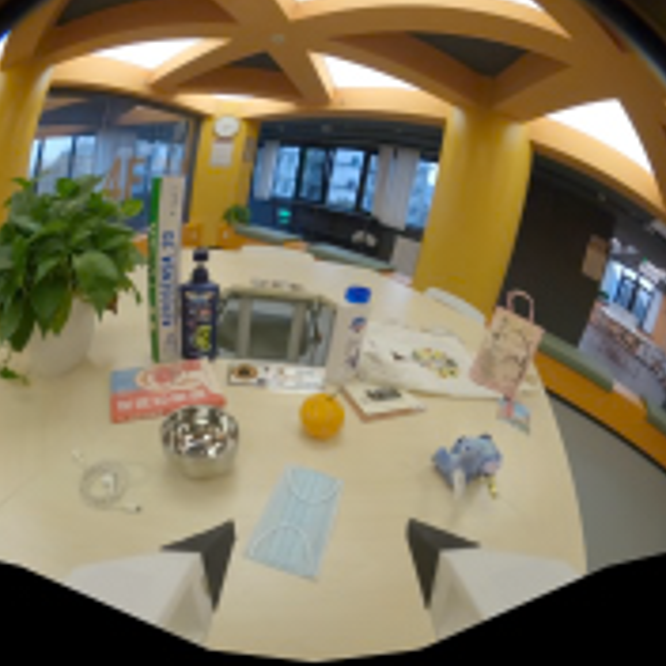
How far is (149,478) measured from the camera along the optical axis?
1.221 ft

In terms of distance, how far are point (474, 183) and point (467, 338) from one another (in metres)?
2.088

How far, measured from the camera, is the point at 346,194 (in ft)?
17.329

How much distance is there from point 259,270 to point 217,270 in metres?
0.184

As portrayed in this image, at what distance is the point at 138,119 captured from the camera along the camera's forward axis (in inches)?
130.07

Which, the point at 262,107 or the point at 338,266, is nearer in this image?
the point at 338,266

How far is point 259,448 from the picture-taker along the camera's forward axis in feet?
1.579

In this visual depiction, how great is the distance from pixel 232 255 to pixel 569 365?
3329 mm

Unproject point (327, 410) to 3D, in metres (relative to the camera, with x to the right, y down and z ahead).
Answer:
(-0.008, 0.123, 0.516)

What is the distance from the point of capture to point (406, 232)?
4.765m

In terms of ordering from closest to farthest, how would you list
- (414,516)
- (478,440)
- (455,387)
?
(414,516) → (478,440) → (455,387)

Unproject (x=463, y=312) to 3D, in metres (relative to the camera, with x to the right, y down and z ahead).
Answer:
(0.608, -0.106, 1.461)

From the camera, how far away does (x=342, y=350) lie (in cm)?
66.8

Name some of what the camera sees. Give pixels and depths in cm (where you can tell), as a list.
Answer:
- orange fruit (323, 414): 51.2 cm
- pale table (24, 471)
- potted plant (58, 266): 39.1 cm
- light blue face mask (293, 520): 37.1 cm
- metal bowl (198, 440): 43.9 cm
- clear glass dish (111, 482)

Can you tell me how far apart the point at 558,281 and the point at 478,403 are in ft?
12.969

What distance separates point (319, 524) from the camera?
0.374 meters

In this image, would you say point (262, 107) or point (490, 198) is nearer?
point (490, 198)

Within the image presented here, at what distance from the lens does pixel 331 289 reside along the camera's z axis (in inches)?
51.84
